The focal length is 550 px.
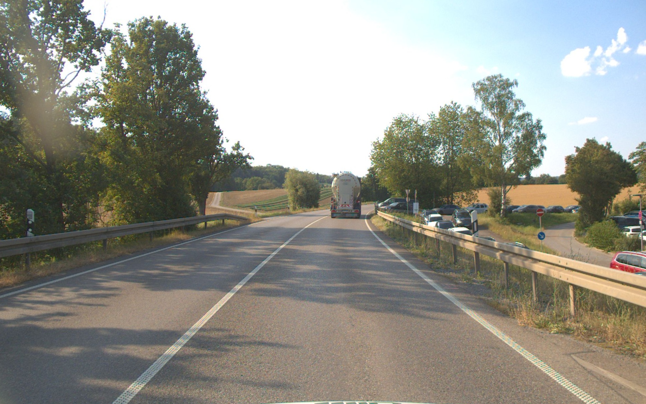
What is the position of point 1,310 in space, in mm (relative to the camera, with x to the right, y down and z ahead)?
(-4495, 1447, 7725)

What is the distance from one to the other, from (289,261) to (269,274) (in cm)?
233

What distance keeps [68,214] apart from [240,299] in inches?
513

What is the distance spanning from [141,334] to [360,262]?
767cm

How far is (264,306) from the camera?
7776 mm

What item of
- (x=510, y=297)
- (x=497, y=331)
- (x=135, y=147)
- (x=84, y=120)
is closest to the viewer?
(x=497, y=331)

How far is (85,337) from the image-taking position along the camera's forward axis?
6.11m

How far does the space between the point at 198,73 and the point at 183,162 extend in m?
5.19

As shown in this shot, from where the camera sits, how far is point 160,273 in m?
11.5

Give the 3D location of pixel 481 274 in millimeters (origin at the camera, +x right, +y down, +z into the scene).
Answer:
(3286, 1433, 11349)

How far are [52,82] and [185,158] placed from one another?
1213 cm

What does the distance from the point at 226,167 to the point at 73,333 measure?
177 feet

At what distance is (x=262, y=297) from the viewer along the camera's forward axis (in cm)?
856

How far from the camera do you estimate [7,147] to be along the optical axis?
18.1m

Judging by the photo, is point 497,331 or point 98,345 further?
point 497,331

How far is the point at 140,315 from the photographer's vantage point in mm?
7284

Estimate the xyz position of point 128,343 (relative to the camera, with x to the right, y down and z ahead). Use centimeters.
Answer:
(-206, 143, 586)

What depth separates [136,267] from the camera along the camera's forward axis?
41.2 ft

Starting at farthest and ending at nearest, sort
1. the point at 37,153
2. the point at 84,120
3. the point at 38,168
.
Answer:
the point at 84,120
the point at 38,168
the point at 37,153

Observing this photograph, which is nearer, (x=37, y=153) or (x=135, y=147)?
(x=37, y=153)

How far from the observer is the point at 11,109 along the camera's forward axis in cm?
1705

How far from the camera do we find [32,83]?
17.9 m

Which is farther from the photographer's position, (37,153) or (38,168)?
(38,168)
